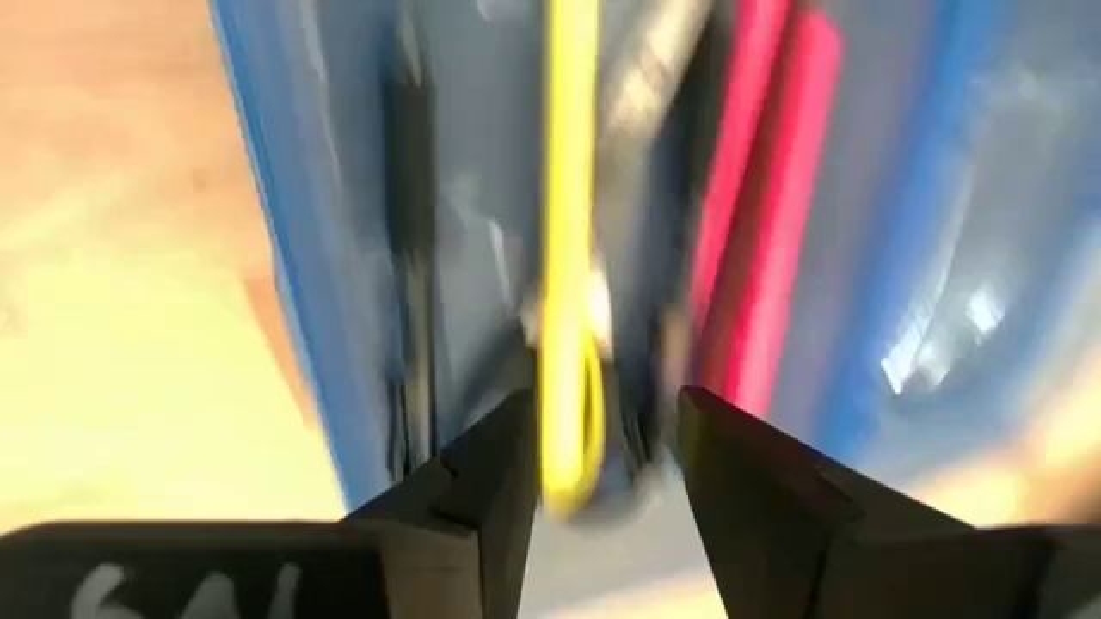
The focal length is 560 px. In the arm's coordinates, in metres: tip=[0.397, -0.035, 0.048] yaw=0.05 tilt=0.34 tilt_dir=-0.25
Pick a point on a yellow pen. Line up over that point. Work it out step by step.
Yellow pen: at (572, 258)
Spot straight below the gripper: (560, 340)
Offset right in the image ≈ 0.003 m
Offset up in the image ≈ 0.020 m
Image right, in the arm's axes = (cos(yaw), sin(yaw)) = (cos(0.05), sin(0.05)) = (0.999, 0.050)
Image up, in the arm's axes = (-sin(yaw), cos(yaw)) = (-0.050, 0.999)
Move = offset right × image right + offset up × image up = 0.003 × (0.999, 0.050) + 0.020 × (-0.050, 0.999) = (0.002, 0.020) m
New position = tip + move = (0.397, -0.035) + (0.002, 0.020) = (0.399, -0.015) m
Distance to move = √(0.002² + 0.020²) = 0.02010 m
Lined up before moving (within 0.02 m)? 0.02010 ≥ 0.02, so no
